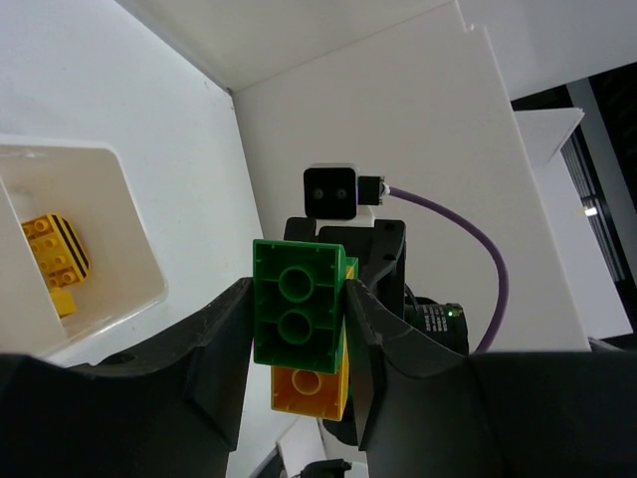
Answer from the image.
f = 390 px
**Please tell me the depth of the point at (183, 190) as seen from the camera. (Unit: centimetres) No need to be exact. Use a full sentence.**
Measured from the camera, the point at (183, 190) is 58 centimetres away.

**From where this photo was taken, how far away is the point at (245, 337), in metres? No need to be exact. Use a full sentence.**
The point at (245, 337) has a depth from the camera of 0.12 metres.

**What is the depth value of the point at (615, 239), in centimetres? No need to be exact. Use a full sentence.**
The point at (615, 239) is at a depth of 321 centimetres.

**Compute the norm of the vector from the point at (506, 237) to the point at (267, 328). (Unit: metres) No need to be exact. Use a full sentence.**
The 3D distance between the point at (506, 237) and the point at (267, 328) comes to 0.70 metres.

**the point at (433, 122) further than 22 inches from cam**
yes

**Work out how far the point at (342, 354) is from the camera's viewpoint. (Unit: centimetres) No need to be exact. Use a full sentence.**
The camera is separated from the point at (342, 354) by 15 centimetres.

